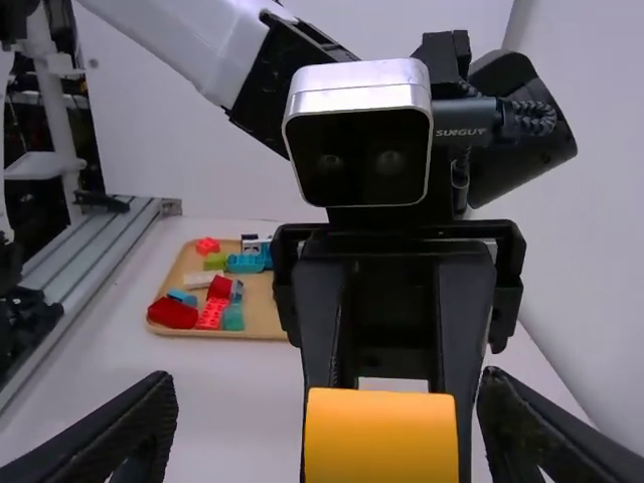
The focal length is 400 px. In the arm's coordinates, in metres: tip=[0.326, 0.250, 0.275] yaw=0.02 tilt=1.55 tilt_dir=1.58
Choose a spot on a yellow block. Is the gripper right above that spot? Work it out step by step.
Yellow block: at (372, 437)
Spot straight below the gripper: (326, 390)
Error right in the image ≈ 0.010 m
Error up in the image ≈ -0.013 m
Image right, in the arm's axes = (cos(yaw), sin(yaw)) = (cos(0.02), sin(0.02)) = (1.000, 0.020)
Image up, in the arm's axes = (-sin(yaw), cos(yaw)) = (-0.020, 1.000)
Move = error right × image right + error up × image up = 0.010 × (1.000, 0.020) + (-0.013) × (-0.020, 1.000) = (0.010, -0.013) m
Goal = tip + move = (0.326, 0.250) + (0.010, -0.013) = (0.336, 0.237) m
Distance to move = √(0.010² + (-0.013)²) = 0.016 m
Lined up (within 0.02 m)? 0.016 < 0.02, so yes
